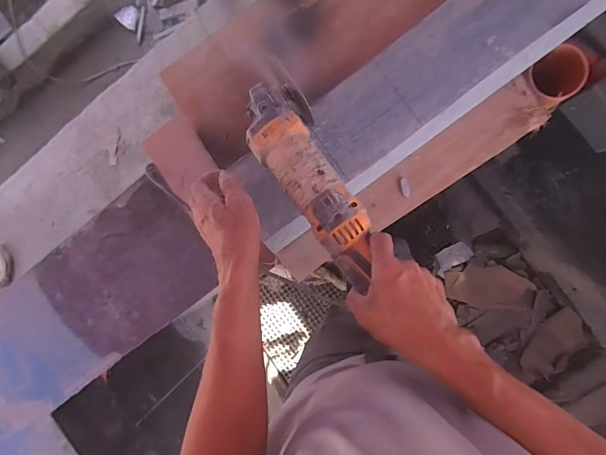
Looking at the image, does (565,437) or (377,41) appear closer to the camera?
(565,437)

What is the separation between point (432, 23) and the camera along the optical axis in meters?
0.51

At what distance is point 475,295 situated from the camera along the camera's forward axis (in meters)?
1.68

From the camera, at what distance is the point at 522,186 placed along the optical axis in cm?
122.6

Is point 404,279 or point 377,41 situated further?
point 377,41

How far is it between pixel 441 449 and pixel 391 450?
3.6cm

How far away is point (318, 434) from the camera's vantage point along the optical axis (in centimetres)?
32.5

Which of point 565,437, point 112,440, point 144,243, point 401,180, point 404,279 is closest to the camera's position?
point 565,437

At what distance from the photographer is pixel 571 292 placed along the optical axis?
145.8cm

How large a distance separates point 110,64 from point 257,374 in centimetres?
206.7

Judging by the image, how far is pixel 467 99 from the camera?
0.52 metres

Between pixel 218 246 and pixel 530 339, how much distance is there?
5.579 ft

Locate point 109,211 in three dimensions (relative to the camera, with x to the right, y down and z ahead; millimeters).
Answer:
(-323, -26, 637)

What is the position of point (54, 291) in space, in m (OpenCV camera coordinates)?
(-0.432, 0.112, 0.661)

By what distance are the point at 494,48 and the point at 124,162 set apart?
987mm

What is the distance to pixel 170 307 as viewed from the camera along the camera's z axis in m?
0.61

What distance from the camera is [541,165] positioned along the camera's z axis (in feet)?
3.39

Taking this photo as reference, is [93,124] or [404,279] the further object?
[93,124]

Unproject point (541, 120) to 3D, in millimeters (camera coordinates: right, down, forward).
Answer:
(336, -150, 517)

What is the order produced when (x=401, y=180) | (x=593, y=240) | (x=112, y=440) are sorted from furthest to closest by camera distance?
(x=593, y=240), (x=112, y=440), (x=401, y=180)

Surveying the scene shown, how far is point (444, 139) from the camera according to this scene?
54.7 cm

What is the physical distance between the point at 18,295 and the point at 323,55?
25.90 inches

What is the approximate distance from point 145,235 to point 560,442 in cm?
59.6
